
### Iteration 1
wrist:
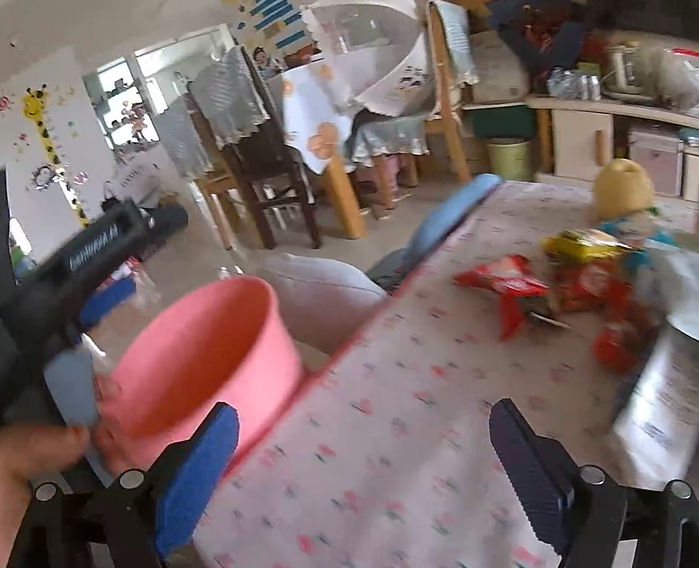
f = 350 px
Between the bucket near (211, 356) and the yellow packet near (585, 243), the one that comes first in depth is the yellow packet.
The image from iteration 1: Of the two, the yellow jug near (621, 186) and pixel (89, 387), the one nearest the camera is pixel (89, 387).
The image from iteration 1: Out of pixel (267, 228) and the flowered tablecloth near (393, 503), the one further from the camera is pixel (267, 228).

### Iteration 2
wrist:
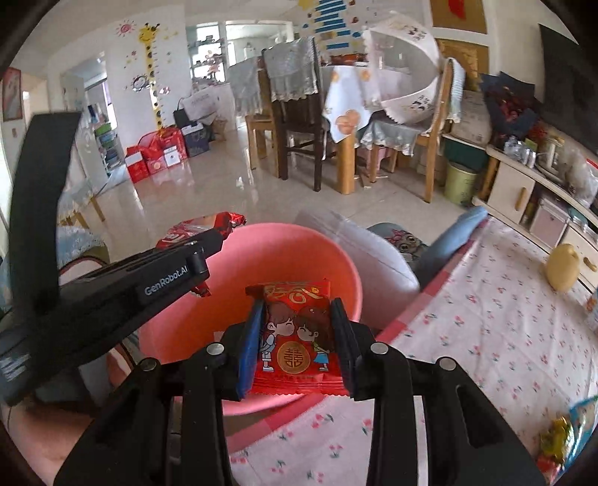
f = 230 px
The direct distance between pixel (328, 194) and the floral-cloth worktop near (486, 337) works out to 1291 mm.
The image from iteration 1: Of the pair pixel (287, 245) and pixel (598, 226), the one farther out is pixel (287, 245).
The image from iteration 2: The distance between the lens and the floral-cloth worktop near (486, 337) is 185 mm.
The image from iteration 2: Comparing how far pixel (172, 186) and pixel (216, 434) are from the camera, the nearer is pixel (216, 434).
